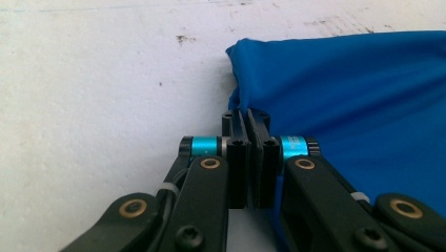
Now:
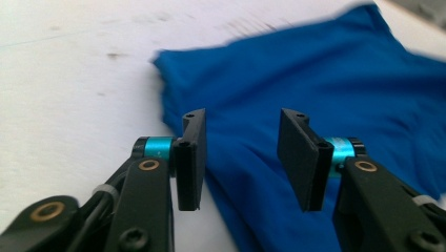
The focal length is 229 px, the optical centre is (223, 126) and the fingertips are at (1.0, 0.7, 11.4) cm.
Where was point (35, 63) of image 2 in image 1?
[95, 34]
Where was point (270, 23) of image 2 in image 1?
[371, 28]
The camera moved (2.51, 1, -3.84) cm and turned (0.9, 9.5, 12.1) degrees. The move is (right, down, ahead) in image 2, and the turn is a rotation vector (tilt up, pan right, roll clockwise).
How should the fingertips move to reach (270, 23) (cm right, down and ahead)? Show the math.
Same point in image 1: (371, 28)
Lens distortion: small
With the camera's turn undone = (371, 28) rotated by (-0.9, -9.5, -12.1) degrees = (301, 17)
Parallax in x = 301 − 270 = 31 px
Pixels from centre = 301 − 223 = 78 px
Depth = (focal length × move right − pixels from centre × move ahead) ÷ parallax = (229 × 2.51 − 78 × (-3.84)) ÷ 31 = (574.79 − (-299.52)) ÷ 31 = 874.31 ÷ 31 = 28.2 cm
Right of the camera = (x − centre x) × depth ÷ focal length = (270 − 223) × 28.2 ÷ 229 = 5.8 cm
Down from the camera = (y − centre y) × depth ÷ focal length = (23 − 126) × 28.2 ÷ 229 = -12.7 cm
Offset = (right, down, depth) − fingertips = (5.8, -12.7, 28.2) − (1.0, 0.7, 11.4) = (4.8, -13.4, 16.8) cm
Would closing now pinch that exact spot? no
